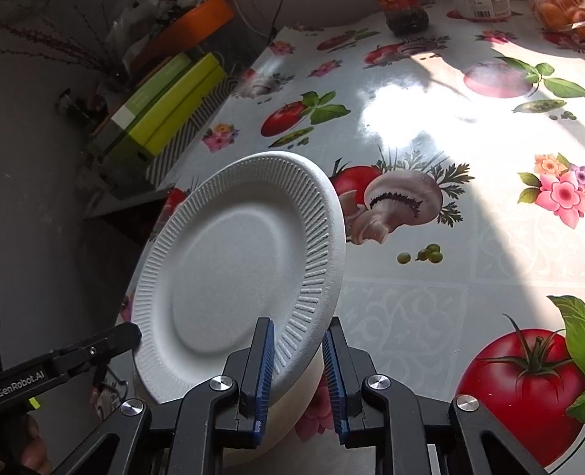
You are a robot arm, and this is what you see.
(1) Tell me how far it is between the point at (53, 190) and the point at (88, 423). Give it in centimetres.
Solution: I'd say 83.7 centimetres.
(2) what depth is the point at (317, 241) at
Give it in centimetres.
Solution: It's 13.5 centimetres away.
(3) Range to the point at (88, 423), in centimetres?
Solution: It's roughly 68.7 centimetres from the lens.
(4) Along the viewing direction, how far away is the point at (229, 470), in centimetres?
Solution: Around 13.0 centimetres.
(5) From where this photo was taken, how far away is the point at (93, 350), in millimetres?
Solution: Around 141 millimetres.
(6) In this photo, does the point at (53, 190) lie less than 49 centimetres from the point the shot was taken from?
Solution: No
